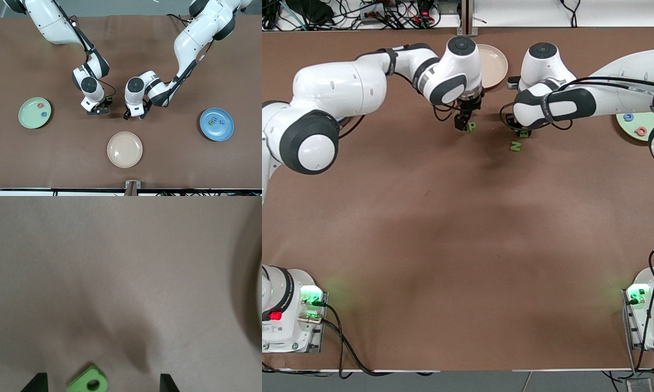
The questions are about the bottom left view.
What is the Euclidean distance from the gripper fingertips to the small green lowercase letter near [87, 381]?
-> 0.6 in.
